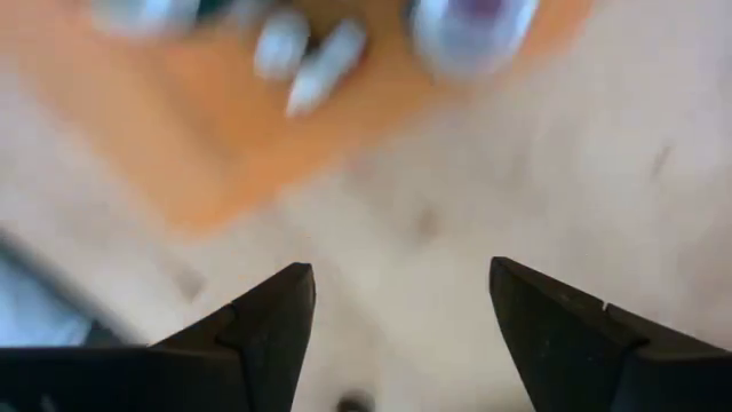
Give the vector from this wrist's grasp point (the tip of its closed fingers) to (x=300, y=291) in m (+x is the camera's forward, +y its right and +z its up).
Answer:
(-0.023, -0.026, -0.001)

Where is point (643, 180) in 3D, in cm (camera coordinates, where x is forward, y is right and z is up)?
(19.9, 14.9, 1.5)

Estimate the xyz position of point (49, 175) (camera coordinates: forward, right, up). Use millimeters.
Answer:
(220, -191, 19)

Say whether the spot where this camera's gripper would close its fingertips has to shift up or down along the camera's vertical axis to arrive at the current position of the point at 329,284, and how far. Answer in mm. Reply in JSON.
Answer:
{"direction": "down", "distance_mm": 33}

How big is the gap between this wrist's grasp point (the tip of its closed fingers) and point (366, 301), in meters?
0.152

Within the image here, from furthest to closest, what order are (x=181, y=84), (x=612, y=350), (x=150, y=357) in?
(x=181, y=84)
(x=612, y=350)
(x=150, y=357)

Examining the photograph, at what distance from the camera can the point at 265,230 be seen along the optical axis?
9.06 inches

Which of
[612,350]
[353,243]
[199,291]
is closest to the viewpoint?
[612,350]

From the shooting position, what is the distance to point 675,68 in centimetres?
17.2

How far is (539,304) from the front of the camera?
0.266 feet

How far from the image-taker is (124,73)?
188 millimetres

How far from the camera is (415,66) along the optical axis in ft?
0.588

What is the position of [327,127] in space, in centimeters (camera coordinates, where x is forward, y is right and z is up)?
(19.6, -2.1, 4.2)

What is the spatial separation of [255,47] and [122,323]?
0.234 meters

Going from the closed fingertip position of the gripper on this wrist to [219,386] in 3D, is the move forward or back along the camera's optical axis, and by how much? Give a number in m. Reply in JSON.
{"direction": "back", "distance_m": 0.059}

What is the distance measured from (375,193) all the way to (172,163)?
0.118m

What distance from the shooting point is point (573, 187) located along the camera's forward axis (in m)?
0.204

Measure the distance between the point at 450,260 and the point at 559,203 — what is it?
7.1 cm

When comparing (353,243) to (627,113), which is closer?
(627,113)

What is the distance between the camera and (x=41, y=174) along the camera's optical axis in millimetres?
220

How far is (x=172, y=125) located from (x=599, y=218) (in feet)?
0.802

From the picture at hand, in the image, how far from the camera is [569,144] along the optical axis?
0.193 meters

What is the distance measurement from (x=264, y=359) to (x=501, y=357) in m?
0.249

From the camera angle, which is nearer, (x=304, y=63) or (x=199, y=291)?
(x=304, y=63)

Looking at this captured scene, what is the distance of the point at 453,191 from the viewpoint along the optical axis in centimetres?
21.0

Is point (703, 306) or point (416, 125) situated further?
point (703, 306)
